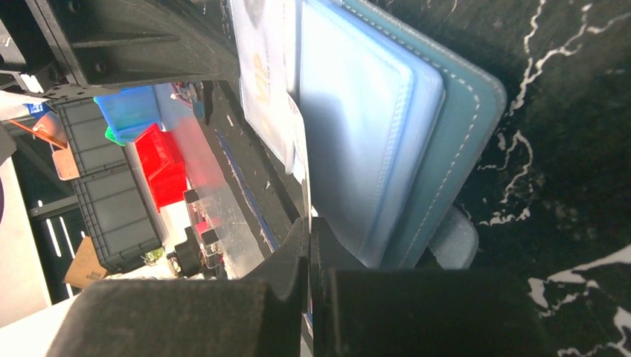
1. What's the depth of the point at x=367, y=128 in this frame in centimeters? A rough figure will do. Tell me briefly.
Somewhere near 10 centimetres.
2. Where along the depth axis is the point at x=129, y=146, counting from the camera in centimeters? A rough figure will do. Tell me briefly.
The depth is 227 centimetres.
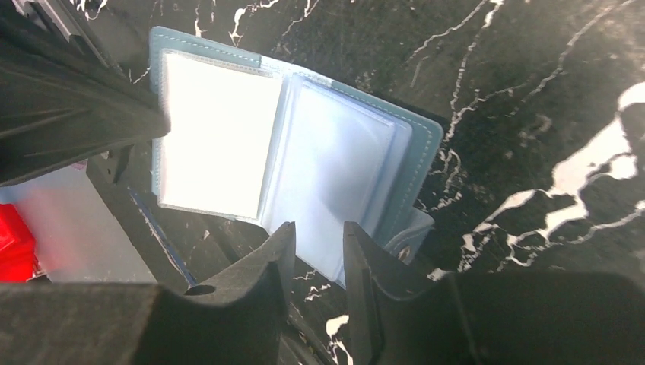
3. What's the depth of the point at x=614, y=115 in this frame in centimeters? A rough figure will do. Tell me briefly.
Somewhere near 11 centimetres.
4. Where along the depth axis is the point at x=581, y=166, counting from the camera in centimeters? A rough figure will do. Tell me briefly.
The depth is 12 centimetres.
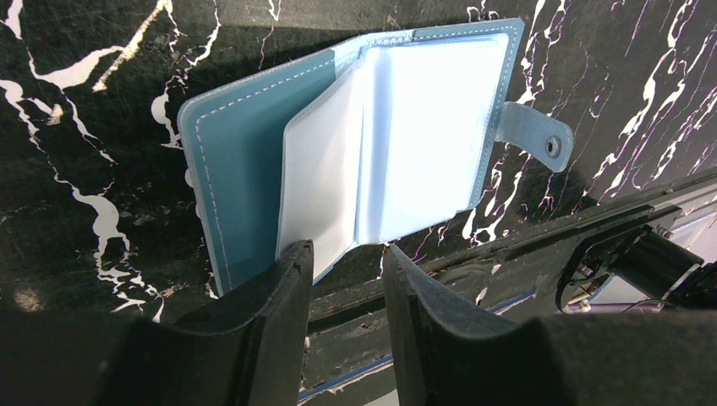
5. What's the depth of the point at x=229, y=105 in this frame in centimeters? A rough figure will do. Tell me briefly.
Somewhere near 12 centimetres.
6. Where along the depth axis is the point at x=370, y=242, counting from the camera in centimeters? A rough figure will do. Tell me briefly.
The depth is 19 centimetres.
